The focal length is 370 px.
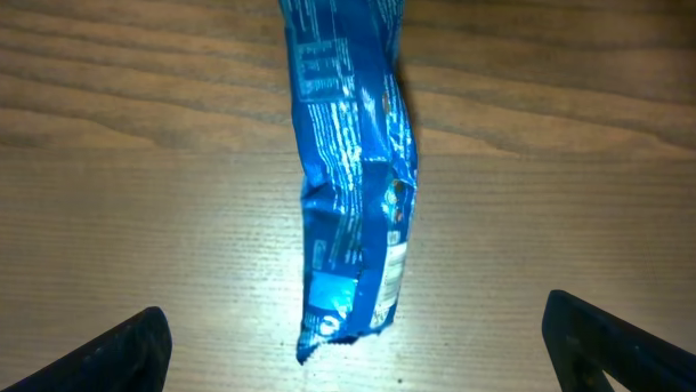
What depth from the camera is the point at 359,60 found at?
0.496ft

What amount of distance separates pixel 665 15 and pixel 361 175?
0.16 metres

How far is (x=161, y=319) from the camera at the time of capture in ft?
0.30

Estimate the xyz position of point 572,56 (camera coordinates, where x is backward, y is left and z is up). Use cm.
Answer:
(-17.8, -10.8, 6.7)

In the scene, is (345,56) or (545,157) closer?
(345,56)

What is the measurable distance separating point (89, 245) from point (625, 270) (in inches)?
12.07

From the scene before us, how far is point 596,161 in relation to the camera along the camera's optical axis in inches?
7.54

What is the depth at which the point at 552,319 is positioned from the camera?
0.295 feet

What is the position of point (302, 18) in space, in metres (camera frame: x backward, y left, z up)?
(-0.148, 0.018, 0.071)

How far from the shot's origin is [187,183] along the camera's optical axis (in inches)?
7.87

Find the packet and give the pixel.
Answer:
[350,175]

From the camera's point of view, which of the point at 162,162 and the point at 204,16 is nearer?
the point at 204,16

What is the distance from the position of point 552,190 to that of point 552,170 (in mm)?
11

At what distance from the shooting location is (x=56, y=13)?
17.8 centimetres

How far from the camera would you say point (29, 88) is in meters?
0.19

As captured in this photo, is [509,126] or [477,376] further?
[477,376]

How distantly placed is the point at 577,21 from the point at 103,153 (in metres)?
0.25

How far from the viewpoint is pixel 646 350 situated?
6.3 centimetres
